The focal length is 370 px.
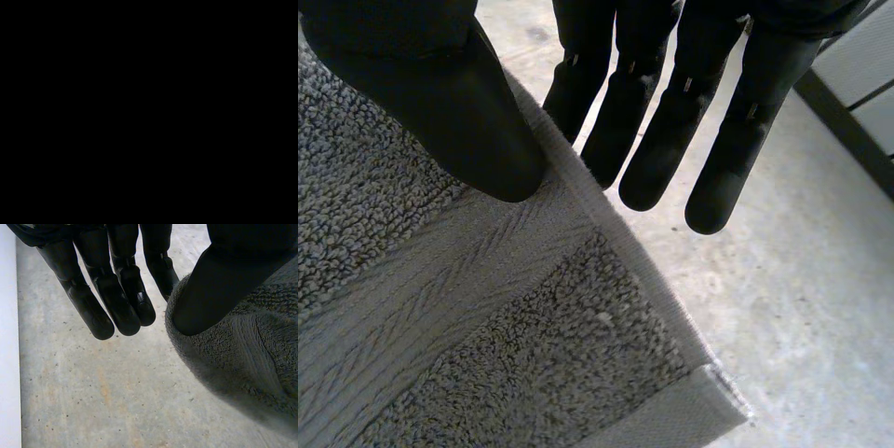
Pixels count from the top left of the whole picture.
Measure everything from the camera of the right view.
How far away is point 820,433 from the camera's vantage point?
0.584m

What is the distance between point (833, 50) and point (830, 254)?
871 millimetres

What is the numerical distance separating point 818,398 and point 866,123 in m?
1.154

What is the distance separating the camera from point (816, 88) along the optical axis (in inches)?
53.45

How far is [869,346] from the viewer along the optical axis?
78.6cm

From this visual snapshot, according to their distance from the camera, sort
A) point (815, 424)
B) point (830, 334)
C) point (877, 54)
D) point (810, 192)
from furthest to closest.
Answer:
1. point (877, 54)
2. point (810, 192)
3. point (830, 334)
4. point (815, 424)

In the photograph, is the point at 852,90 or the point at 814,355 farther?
the point at 852,90

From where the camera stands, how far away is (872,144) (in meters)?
1.333

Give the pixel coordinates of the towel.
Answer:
(437, 317)

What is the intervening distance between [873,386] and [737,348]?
375mm

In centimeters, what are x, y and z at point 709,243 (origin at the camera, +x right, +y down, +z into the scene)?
(21.4, 4.0, 66.8)

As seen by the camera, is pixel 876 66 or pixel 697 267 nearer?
pixel 697 267

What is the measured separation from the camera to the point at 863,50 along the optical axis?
4.207 ft

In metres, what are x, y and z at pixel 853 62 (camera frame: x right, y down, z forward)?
(0.937, -0.570, 1.305)

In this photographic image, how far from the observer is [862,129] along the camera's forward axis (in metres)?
1.331

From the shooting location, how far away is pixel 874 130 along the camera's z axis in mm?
1335

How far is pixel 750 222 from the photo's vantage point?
77.2 centimetres

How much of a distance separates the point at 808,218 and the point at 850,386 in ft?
1.320
